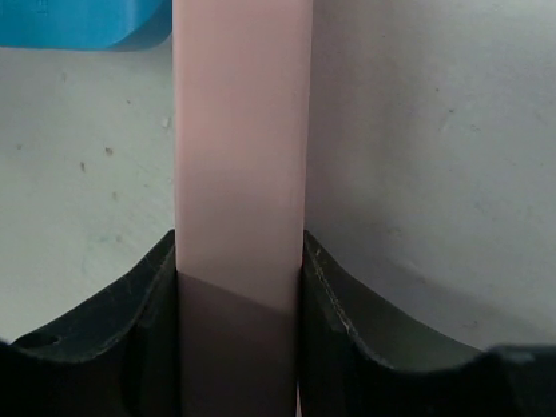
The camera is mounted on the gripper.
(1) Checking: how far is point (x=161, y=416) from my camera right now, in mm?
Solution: Roughly 103 millimetres.
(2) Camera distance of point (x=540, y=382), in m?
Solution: Roughly 0.035 metres.
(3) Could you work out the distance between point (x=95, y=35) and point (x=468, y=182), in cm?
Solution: Roughly 9.2 centimetres.
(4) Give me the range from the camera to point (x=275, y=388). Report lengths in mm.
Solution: Roughly 118 millimetres.
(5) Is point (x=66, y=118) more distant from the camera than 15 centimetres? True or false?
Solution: True.
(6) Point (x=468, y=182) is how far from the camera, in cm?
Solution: Roughly 12.9 centimetres.
